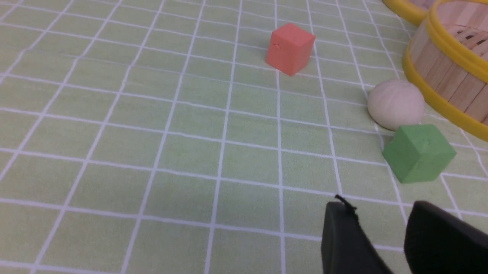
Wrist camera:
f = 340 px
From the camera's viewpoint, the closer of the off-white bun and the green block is the green block.
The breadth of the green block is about 48 mm.
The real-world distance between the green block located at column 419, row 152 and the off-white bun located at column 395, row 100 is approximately 69 mm.
